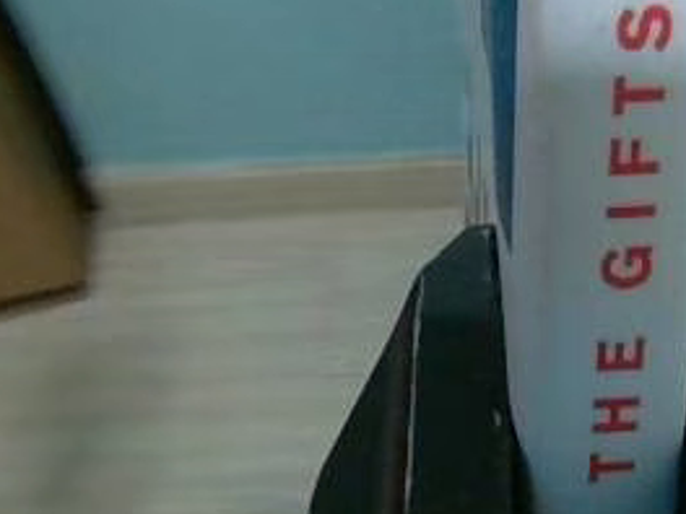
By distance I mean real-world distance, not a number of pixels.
Going straight from point (180,382) to point (536,473) covers 87.5 cm.
Going straight from point (609,177) to point (22,276) covers 91.6 cm.
Going straight from point (180,468) to point (110,349) covers 12.7 cm.
In camera coordinates, point (609,177) has a depth of 6.0 cm.
From where the picture was taken, point (22,276) is about 93.2 cm away.
